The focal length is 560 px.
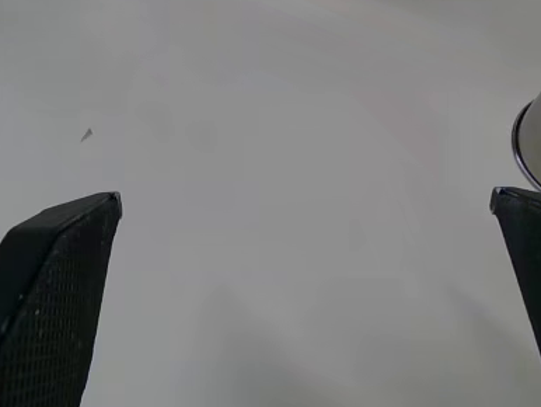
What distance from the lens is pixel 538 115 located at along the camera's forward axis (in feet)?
0.726

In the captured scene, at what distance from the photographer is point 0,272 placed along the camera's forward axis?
6.8 centimetres

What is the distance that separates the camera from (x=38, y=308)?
0.219 feet

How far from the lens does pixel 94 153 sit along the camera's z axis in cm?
23.1

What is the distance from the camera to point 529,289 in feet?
0.305

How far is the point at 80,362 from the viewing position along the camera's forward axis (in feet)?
0.265

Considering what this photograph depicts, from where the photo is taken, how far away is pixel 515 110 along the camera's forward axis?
0.800 ft
